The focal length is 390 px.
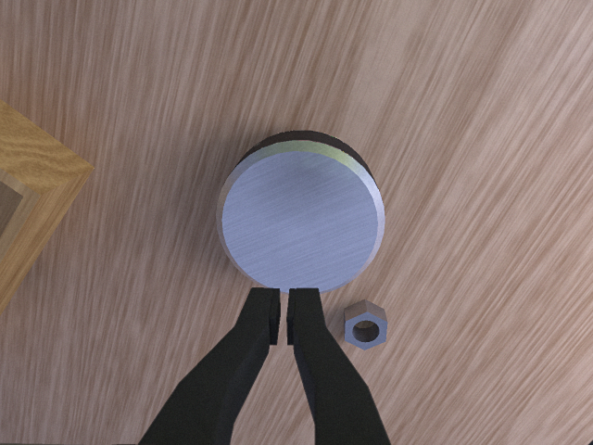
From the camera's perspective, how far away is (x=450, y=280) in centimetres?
24.2

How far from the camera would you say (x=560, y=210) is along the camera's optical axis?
221 mm

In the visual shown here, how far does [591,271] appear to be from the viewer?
0.234 metres

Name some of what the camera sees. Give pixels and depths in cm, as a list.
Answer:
- can (300, 212): 19.1 cm
- nut (365, 334): 25.4 cm

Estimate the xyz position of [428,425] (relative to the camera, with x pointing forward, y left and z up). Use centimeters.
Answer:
(29.2, -9.8, -15.0)

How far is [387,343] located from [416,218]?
3.59 inches

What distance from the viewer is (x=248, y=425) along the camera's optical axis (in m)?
0.302

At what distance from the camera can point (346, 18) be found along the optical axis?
0.617 feet

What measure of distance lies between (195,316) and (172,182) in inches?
3.69

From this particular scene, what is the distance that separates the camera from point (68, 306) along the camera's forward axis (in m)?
0.265

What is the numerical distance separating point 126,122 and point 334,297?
15.9cm

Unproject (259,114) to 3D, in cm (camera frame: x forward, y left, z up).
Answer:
(20.8, 1.9, 5.7)

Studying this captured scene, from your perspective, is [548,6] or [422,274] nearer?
[548,6]

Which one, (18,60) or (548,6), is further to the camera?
(18,60)

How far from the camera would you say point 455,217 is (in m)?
0.225

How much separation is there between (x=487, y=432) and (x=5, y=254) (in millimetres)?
332

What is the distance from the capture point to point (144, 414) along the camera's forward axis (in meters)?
0.303

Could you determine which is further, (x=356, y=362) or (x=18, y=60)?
(x=356, y=362)
